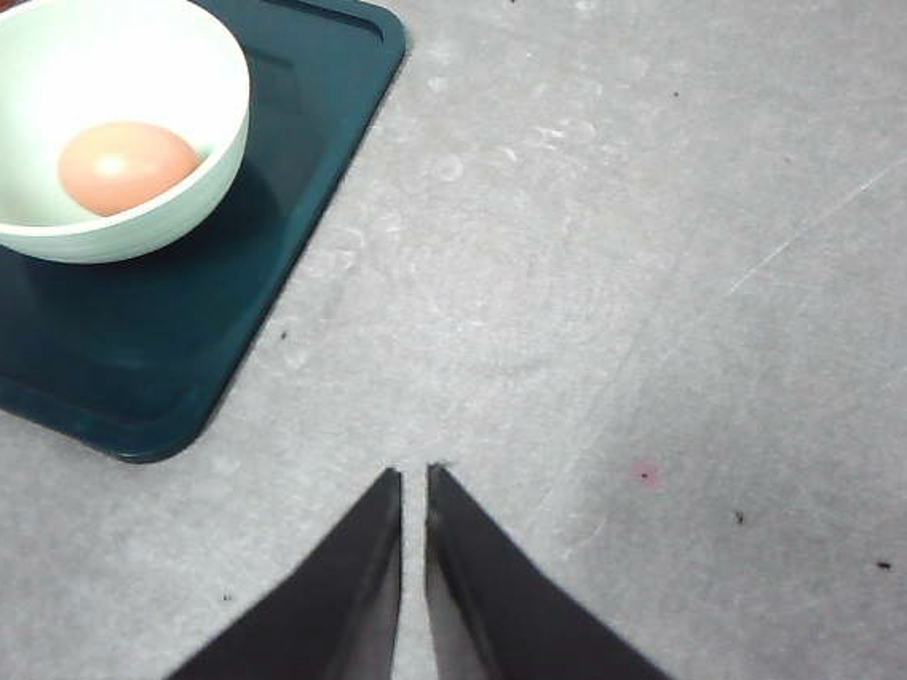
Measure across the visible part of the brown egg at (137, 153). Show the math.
True size ≈ 5.3 cm
Opposite edges: (66, 190), (177, 134)
Size in pixels = √((177 − 66)² + (190 − 134)²) = 124 px
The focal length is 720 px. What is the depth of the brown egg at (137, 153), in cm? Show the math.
Distance = focal length × true size ÷ size in pixels = 720 × 5.3 ÷ 124 = 30.8 cm
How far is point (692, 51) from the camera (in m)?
0.393
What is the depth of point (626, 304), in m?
0.320
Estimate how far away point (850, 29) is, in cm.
40.2
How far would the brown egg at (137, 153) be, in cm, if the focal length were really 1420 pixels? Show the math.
Distance = focal length × true size ÷ size in pixels = 1420 × 5.3 ÷ 124 = 60.7 cm
